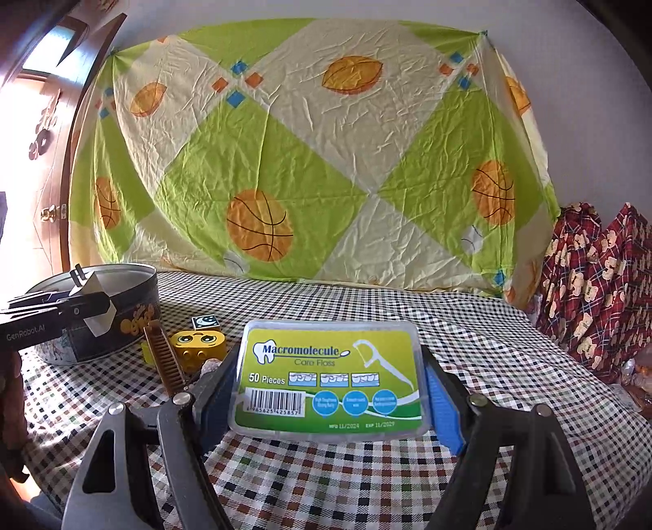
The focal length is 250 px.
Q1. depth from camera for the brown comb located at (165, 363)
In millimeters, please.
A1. about 188 millimeters

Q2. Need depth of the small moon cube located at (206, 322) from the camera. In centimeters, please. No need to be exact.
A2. about 27 centimeters

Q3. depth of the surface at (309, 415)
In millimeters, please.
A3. about 81 millimeters

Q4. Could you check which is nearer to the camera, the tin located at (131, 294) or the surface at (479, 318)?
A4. the tin located at (131, 294)

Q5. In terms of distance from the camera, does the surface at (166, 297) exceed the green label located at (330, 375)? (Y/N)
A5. Y

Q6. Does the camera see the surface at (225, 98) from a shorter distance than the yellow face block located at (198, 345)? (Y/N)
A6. N

